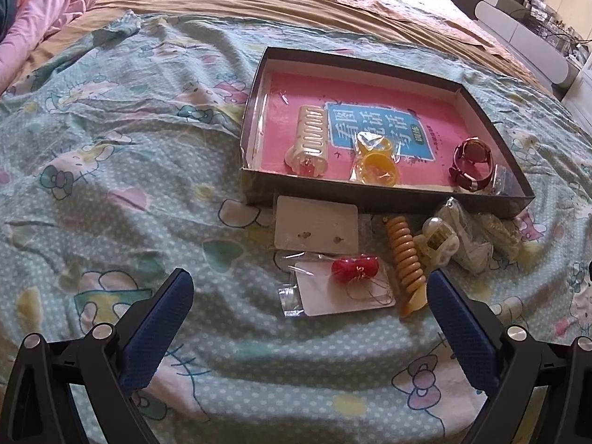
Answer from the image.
object length the blank earring card at x=309, y=225	0.065 m.
width (the blank earring card at x=309, y=225)	0.039 m.
the blank earring card at x=309, y=225 z-depth	0.210 m.
closer one (the box at x=429, y=114, the maroon watch at x=473, y=152)	The maroon watch.
